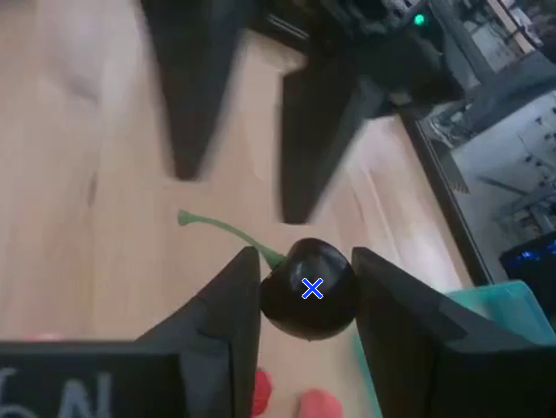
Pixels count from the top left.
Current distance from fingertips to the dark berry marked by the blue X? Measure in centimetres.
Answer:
1.5 centimeters
